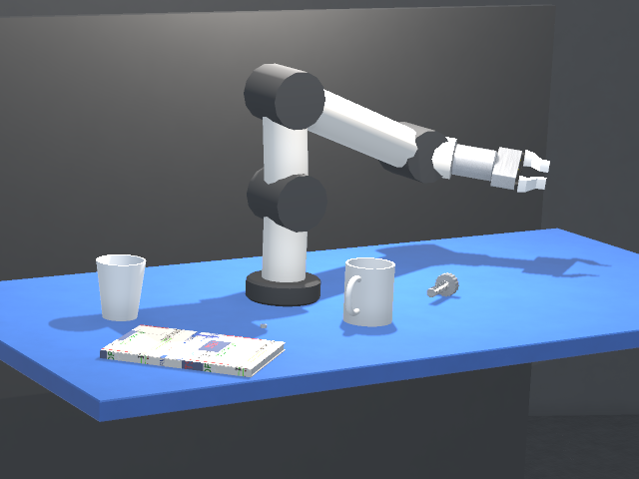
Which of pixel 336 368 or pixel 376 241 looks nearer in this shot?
pixel 336 368

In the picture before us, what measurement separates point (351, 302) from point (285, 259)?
16.3 cm

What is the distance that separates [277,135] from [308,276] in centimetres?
25.2

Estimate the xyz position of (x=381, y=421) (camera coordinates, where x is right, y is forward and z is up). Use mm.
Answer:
(120, 3959, -352)

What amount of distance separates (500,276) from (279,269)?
463mm

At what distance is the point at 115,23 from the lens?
137.02 inches

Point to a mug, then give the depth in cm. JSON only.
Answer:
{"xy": [368, 291], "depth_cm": 319.6}

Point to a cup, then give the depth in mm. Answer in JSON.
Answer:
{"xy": [120, 285], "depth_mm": 3154}

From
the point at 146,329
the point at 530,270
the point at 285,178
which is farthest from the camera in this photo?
the point at 530,270

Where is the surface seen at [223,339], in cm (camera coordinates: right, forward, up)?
(-14.3, 304.7, -14.9)

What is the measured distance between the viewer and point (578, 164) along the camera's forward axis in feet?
19.12

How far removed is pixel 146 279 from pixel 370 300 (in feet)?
1.46

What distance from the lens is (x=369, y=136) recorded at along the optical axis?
11.294ft

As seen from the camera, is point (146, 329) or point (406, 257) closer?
point (146, 329)

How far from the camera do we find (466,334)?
318.5cm

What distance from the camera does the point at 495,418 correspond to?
4.11 meters

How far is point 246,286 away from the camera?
334.8 cm

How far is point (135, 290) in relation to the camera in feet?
10.39

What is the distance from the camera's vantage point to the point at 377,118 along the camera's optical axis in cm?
346.7
